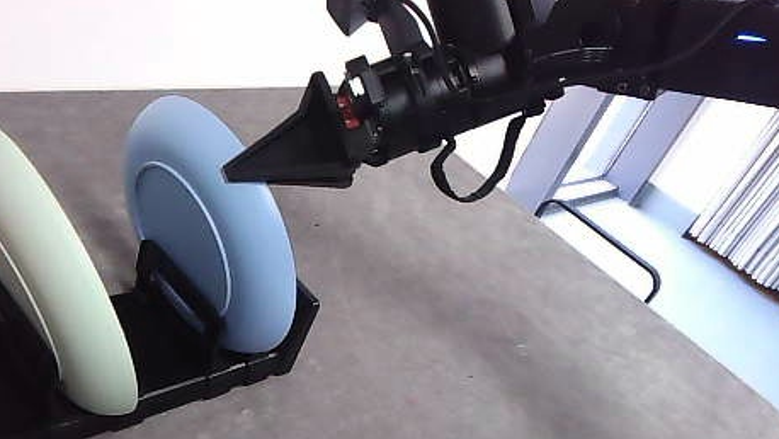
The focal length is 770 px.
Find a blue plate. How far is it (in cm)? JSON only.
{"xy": [216, 227], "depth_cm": 50.2}
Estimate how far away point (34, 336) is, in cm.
47.6
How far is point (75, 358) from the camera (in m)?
0.436
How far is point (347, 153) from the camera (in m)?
0.457
